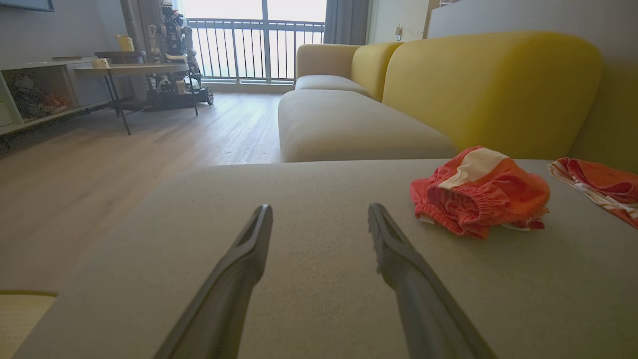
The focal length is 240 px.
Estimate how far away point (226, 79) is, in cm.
388.6
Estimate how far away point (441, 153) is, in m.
0.803
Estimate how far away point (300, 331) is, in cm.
20.9
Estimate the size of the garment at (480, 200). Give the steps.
Real span ~ 11.7 cm
Edge pixels: (471, 147), (487, 236)
Apparent span = sqrt((487 - 471)**2 + (236 - 147)**2) = 90 px
